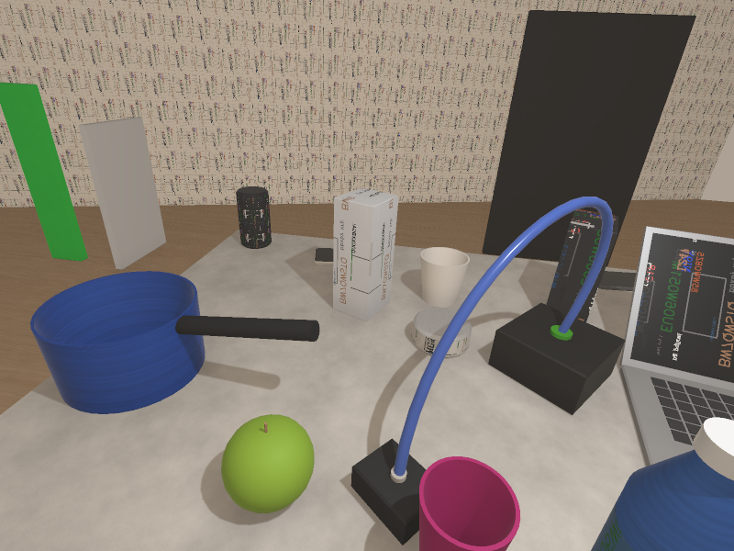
how far away is the box at (363, 251) from the camera in this shot Answer: 58.6cm.
Report the depth value at point (683, 337). Answer: 53.6cm.
Given the pot at (143, 356) and point (450, 518), return the one closer to the camera. Answer: Point (450, 518).
Estimate the camera's range to the can at (434, 329). Answer: That's 56.4cm.
Report the depth value at point (642, 80). Answer: Point (642, 80) sits about 226.4cm away.
Measure the straight-line distance from the pot at (143, 356) to point (450, 518). Answer: Approximately 34.5cm.
What's the camera depth reading for point (417, 524)? Answer: Somewhere near 33.9cm.
